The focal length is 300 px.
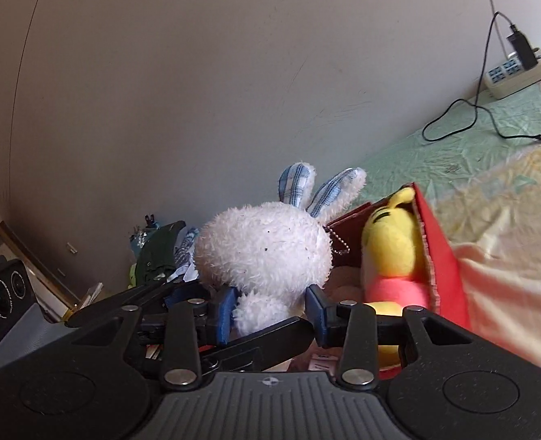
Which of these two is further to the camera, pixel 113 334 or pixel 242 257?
pixel 242 257

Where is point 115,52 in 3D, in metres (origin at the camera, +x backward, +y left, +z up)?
(-0.713, 0.461, 0.494)

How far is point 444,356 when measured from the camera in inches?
2.24

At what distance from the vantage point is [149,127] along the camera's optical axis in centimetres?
85.8

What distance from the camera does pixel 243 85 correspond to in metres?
0.697

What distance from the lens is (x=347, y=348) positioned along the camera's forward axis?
0.068 m

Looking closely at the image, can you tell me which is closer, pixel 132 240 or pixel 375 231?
pixel 375 231

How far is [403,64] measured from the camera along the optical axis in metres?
0.551

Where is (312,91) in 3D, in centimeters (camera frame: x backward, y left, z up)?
(-65.9, -9.9, 29.8)

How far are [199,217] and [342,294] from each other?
0.829 m

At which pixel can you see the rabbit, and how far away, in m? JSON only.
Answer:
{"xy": [263, 243], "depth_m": 0.138}

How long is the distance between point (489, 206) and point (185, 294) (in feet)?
1.250

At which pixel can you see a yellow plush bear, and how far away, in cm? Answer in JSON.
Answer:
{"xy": [391, 243], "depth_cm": 21.2}

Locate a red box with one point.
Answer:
[442, 260]

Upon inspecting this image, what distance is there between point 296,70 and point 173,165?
499 mm

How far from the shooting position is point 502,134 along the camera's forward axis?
0.388 meters

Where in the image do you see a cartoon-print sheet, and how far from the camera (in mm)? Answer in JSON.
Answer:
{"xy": [515, 178], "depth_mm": 315}

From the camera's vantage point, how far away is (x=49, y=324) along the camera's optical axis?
15.4 centimetres

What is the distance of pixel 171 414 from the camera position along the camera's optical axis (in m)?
0.043

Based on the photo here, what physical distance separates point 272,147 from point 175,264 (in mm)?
423

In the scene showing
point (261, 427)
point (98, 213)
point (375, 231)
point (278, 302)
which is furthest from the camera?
point (98, 213)
